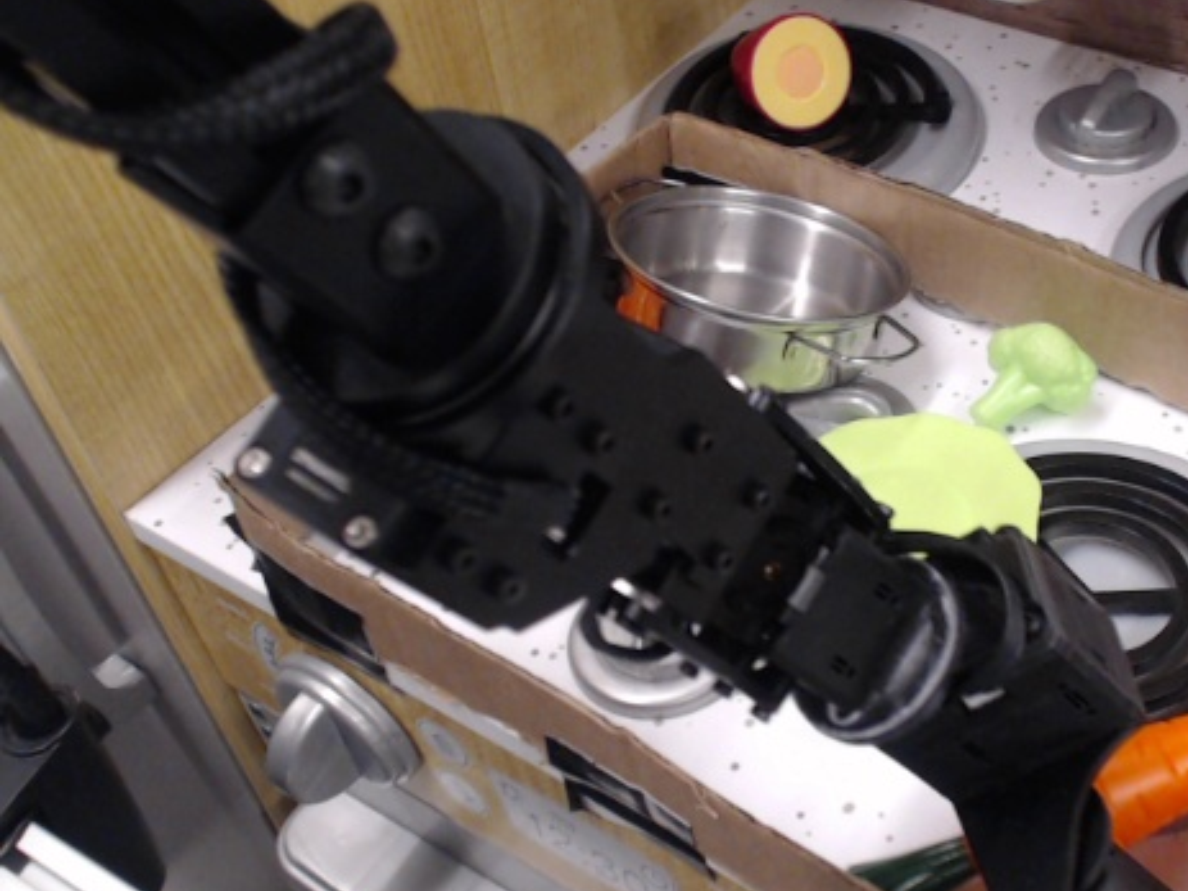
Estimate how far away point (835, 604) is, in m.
0.284
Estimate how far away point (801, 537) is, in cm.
28.3
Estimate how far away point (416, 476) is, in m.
0.199
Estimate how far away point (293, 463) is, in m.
0.205
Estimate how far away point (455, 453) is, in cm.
19.8
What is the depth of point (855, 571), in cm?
28.5
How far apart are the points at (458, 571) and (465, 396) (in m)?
0.029
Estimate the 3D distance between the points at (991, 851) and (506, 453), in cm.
16.0
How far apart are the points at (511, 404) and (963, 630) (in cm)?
12.9
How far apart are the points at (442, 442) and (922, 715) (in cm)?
13.1
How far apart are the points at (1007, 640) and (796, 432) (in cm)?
5.9
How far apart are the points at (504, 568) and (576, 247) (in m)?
0.049
